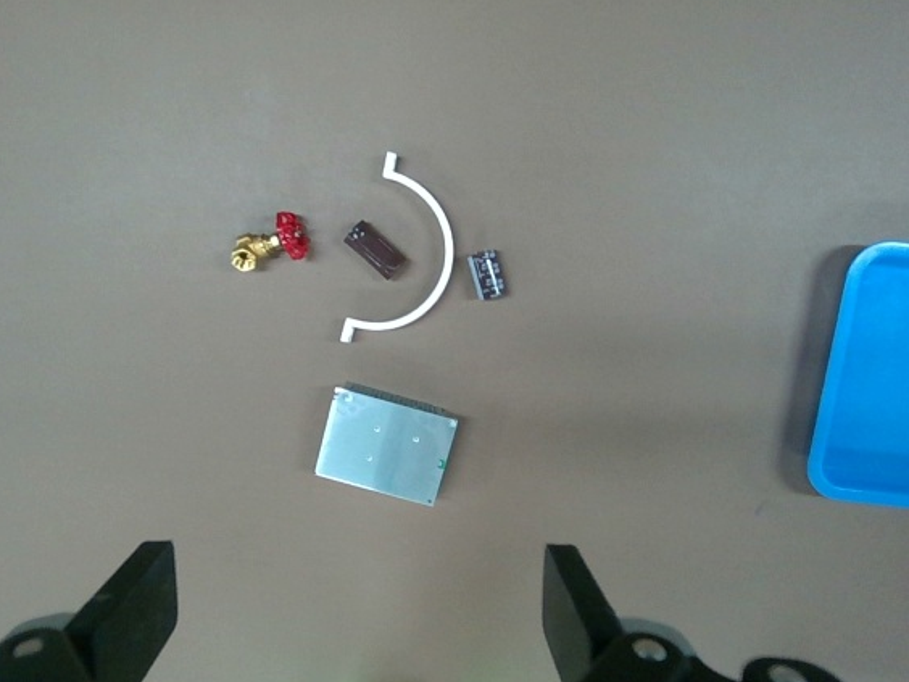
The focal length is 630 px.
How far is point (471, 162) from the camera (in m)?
0.639
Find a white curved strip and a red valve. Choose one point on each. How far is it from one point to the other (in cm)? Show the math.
White curved strip: pixel (390, 173), depth ≈ 62.3 cm
Red valve: pixel (290, 231), depth ≈ 61.7 cm
Difference across the image ≈ 11.5 cm
Depth difference = 62.3 - 61.7 = 0.6 cm
Straight-line distance = sqrt(difference across the image^2 + depth difference^2) = sqrt(11.5^2 + 0.6^2) = 11.5 cm
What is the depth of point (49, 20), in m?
0.643
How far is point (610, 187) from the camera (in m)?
0.634
